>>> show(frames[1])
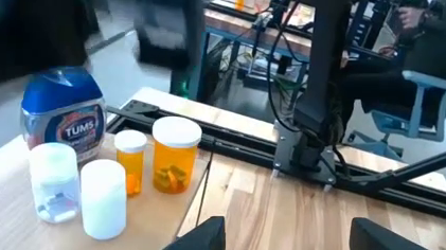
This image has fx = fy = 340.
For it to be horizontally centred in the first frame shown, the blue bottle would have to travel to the right.
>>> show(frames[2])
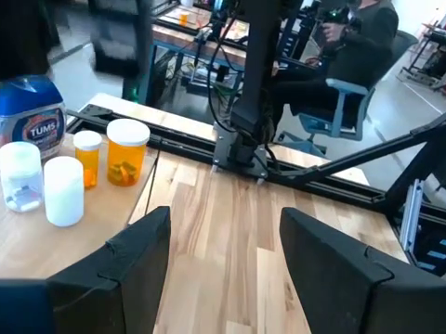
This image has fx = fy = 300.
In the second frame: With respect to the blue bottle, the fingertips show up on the right side of the frame.
